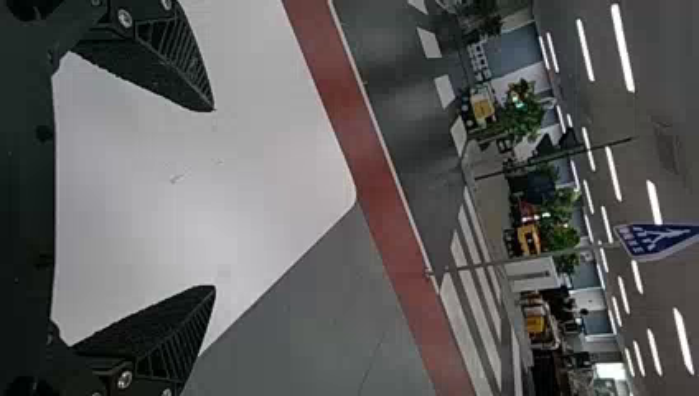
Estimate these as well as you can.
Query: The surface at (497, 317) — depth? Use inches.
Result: Approximately 238.5 in.
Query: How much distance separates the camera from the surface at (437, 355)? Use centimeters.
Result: 315.4 cm or so.
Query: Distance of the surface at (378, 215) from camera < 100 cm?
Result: No
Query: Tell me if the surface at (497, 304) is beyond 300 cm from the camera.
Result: Yes
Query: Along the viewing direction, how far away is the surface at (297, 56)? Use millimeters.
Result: 550 mm from the camera.
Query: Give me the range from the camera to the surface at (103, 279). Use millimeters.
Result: Close to 249 mm.
